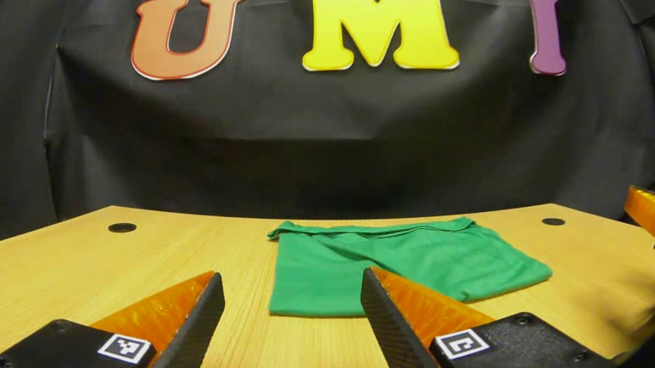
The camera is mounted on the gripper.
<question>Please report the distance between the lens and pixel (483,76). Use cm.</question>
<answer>Roughly 46.8 cm from the viewpoint.</answer>
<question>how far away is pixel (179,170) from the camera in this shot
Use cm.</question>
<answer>The depth is 51.6 cm.</answer>
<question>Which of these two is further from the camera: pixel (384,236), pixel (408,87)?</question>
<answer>Pixel (408,87) is the more distant one.</answer>
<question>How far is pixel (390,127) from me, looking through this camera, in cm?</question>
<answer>I'd say 50.0 cm.</answer>
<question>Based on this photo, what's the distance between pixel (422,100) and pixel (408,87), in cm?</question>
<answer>approx 3.9 cm</answer>
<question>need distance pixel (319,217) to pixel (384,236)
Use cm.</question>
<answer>Just about 17.9 cm.</answer>
